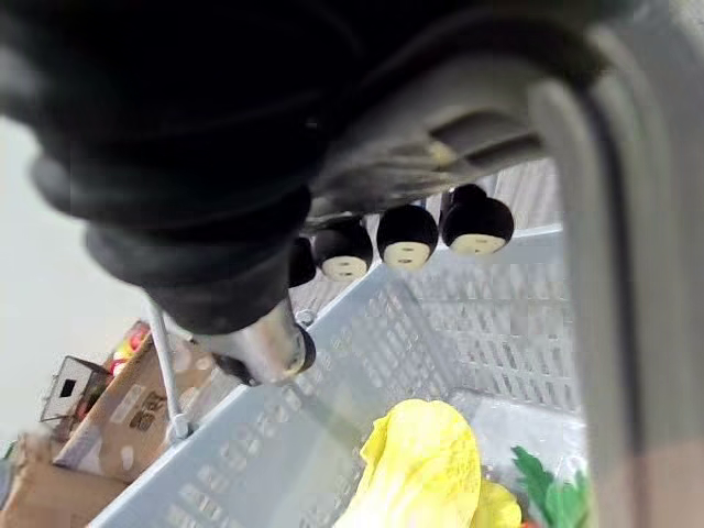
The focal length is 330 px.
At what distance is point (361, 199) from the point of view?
9.2 centimetres

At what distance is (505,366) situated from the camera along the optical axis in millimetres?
327

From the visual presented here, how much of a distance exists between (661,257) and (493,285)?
9.55 inches

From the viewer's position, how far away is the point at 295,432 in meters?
0.273

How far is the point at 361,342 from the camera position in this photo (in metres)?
0.316

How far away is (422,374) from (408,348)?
0.124 ft

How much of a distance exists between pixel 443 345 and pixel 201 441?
0.252m

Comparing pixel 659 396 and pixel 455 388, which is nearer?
pixel 659 396

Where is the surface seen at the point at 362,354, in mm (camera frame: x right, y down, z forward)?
(18, 74, 317)

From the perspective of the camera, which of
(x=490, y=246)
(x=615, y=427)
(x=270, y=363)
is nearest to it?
(x=615, y=427)

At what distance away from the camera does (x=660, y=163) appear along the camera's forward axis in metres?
0.047

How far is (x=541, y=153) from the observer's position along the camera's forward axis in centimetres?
7.0

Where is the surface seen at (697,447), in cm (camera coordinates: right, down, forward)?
(5.8, 2.8, 5.3)

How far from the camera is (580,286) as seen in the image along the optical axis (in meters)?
0.062

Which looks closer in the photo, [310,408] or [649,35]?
[649,35]

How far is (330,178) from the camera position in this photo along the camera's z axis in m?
0.078

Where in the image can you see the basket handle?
(167, 369)
